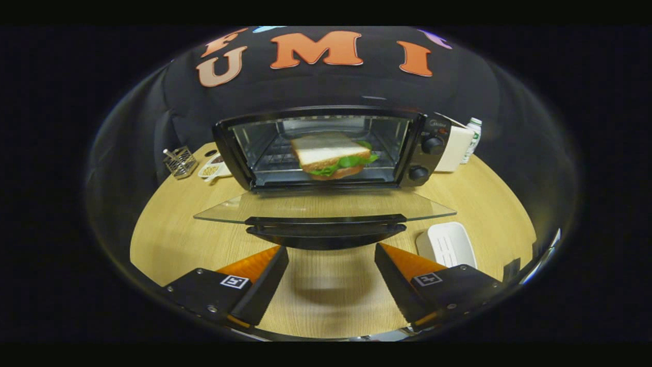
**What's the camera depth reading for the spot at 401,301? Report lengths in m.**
0.068 metres.

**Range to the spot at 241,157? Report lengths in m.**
0.264 metres.

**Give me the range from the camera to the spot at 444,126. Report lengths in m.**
0.188 metres.

